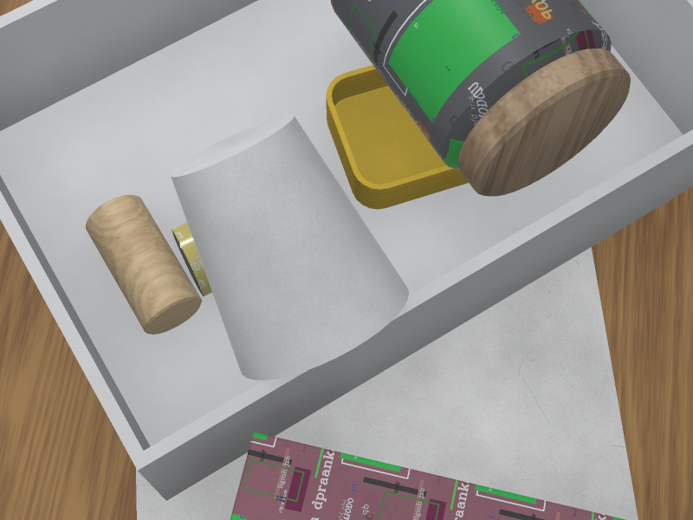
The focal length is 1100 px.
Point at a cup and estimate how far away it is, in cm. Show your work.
Pixel: (284, 250)
Endpoints: (227, 137), (337, 356)
Size in the image = √((337 − 227)² + (356 − 137)²) = 245 px
Physical size ≈ 9.6 cm
Depth = focal length × physical size / size in the image = 1100 × 9.6 / 245 = 43.1 cm
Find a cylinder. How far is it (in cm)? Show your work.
Pixel: (143, 264)
Endpoints: (105, 202), (179, 325)
Size in the image = √((179 − 105)² + (325 − 202)²) = 144 px
Physical size ≈ 6.3 cm
Depth = focal length × physical size / size in the image = 1100 × 6.3 / 144 = 48.1 cm
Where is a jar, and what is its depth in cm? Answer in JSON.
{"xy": [495, 80], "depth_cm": 42.6}
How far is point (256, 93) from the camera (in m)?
0.537
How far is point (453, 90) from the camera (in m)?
0.437
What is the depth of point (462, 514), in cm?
41.5
